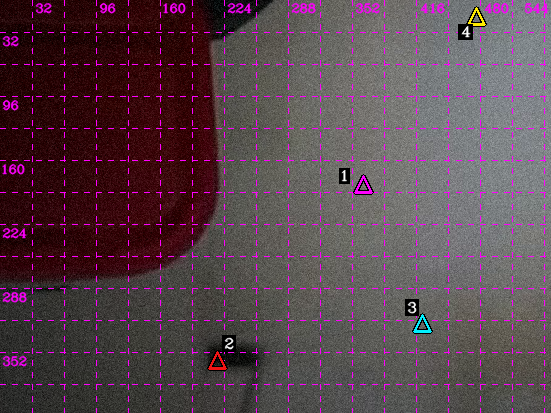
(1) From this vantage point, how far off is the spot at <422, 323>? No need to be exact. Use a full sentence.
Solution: Seen from the camera, the spot at <422, 323> lies at a depth of 378 mm.
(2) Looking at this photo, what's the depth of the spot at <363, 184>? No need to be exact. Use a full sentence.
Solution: The range from the camera to the spot at <363, 184> is 365 mm.
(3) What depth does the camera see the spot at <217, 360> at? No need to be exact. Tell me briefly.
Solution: The depth of the spot at <217, 360> is 390 mm.
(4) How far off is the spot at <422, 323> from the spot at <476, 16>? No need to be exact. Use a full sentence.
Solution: In the real scene, the spot at <476, 16> and the spot at <422, 323> are separated by 134 mm, point to point.
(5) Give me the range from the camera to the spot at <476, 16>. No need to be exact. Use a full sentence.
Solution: The spot at <476, 16> lies at roughly 343 mm from the camera.
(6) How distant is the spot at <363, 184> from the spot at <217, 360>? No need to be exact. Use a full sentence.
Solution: Measured in 3D, the distance from the spot at <217, 360> to the spot at <363, 184> is 109 mm.
